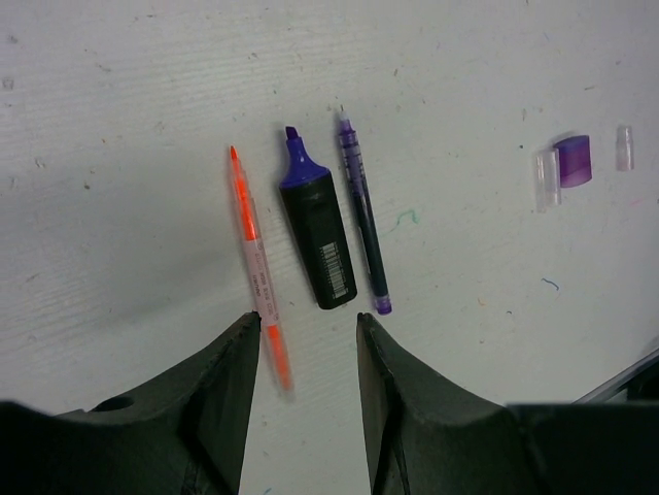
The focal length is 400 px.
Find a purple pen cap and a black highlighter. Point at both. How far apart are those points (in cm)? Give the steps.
Purple pen cap: at (575, 165), depth: about 27.7 cm
Black highlighter: at (307, 191), depth: about 19.7 cm
Gap in the image plane: about 18.3 cm
Depth gap = 27.7 - 19.7 = 8.0 cm
Distance = sqrt(gap in the image plane^2 + depth gap^2) = sqrt(18.3^2 + 8.0^2) = 20.0 cm
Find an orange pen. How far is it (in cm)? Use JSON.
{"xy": [252, 242], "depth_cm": 20.1}
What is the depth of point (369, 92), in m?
0.215
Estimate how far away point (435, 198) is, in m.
0.249
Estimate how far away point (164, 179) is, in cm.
18.5
